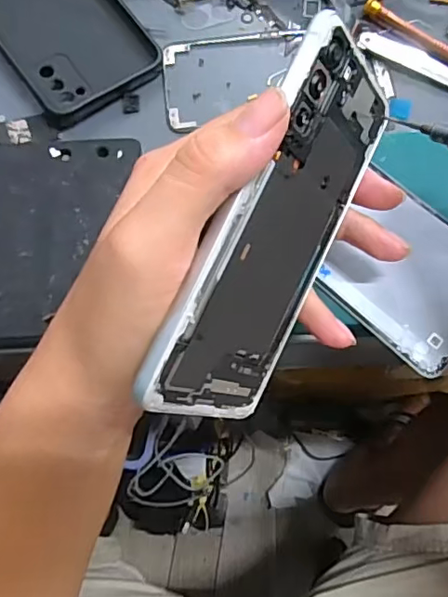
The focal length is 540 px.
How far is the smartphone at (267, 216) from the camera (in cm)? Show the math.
Edges: (343, 21), (155, 412)
Real size parallel to the image plane ≈ 17.1 cm
Apparent size = sqrt((343 - 155)^2 + (412 - 21)^2) = 434 px
Depth = focal length * real size / apparent size = 540 * 17.1 / 434 = 21.3 cm
